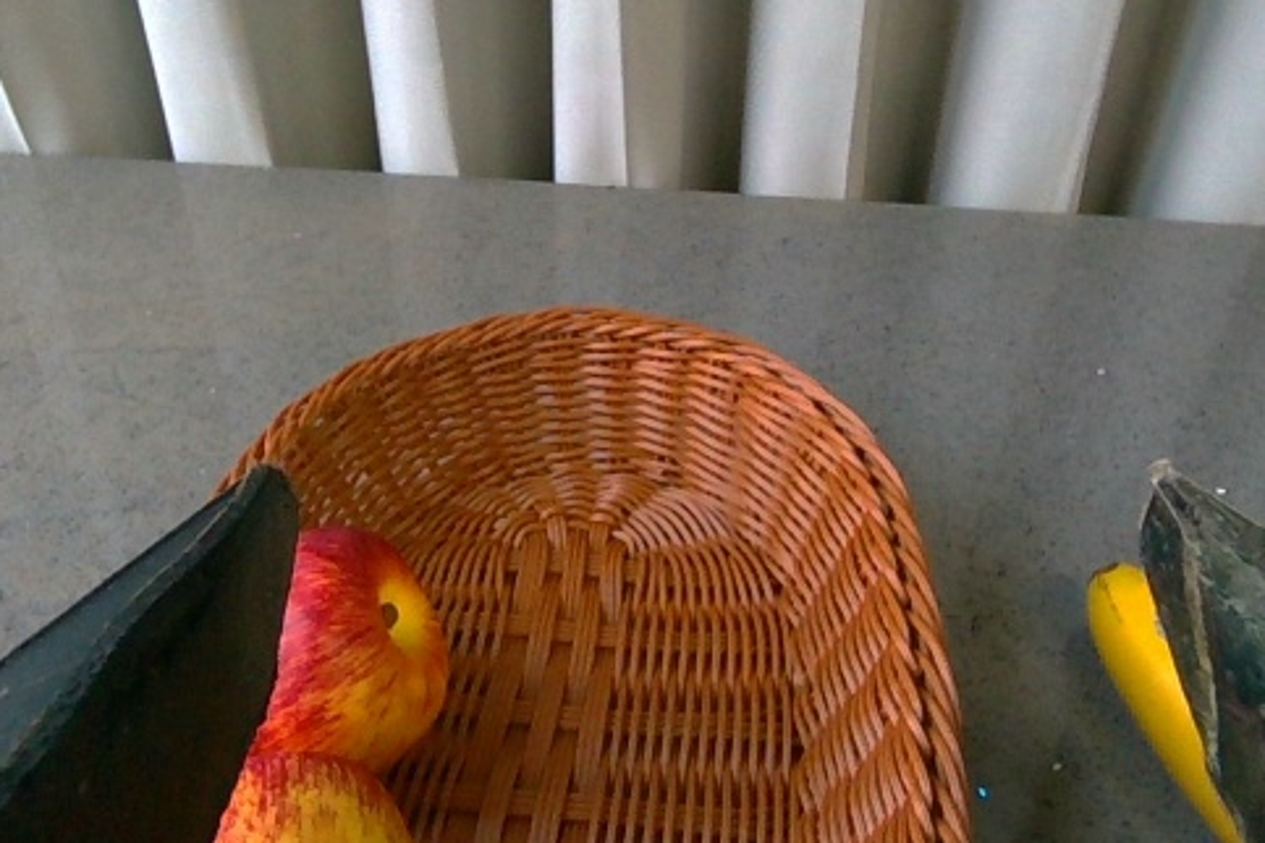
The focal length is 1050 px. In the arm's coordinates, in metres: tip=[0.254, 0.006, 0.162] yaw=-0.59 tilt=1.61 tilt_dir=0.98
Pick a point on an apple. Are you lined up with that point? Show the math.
Apple: pixel (362, 647)
Spot straight below the gripper: below the image
Error right in the image ~ -0.072 m
Error up in the image ~ 0.123 m
Image right, in the arm's axes = (cos(yaw), sin(yaw)) = (cos(-0.59), sin(-0.59)) = (0.831, -0.556)
Image up, in the arm's axes = (-sin(yaw), cos(yaw)) = (0.556, 0.831)
Move = error right * image right + error up * image up = -0.072 * (0.831, -0.556) + 0.123 * (0.556, 0.831) = (0.009, 0.142) m
Goal = tip + move = (0.254, 0.006) + (0.009, 0.142) = (0.263, 0.148) m
Length of the move = sqrt(0.009**2 + 0.142**2) = 0.142 m
Lined up (within 0.02 m)? 0.142 >= 0.02, so no
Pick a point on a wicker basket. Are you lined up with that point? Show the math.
Wicker basket: pixel (663, 545)
Spot straight below the gripper: below the image
Error right in the image ~ 0.017 m
Error up in the image ~ 0.229 m
Image right, in the arm's axes = (cos(yaw), sin(yaw)) = (cos(-0.59), sin(-0.59)) = (0.831, -0.556)
Image up, in the arm's axes = (-sin(yaw), cos(yaw)) = (0.556, 0.831)
Move = error right * image right + error up * image up = 0.017 * (0.831, -0.556) + 0.229 * (0.556, 0.831) = (0.141, 0.181) m
Goal = tip + move = (0.254, 0.006) + (0.141, 0.181) = (0.395, 0.187) m
Length of the move = sqrt(0.141**2 + 0.181**2) = 0.229 m
Lined up (within 0.02 m)? 0.229 >= 0.02, so no
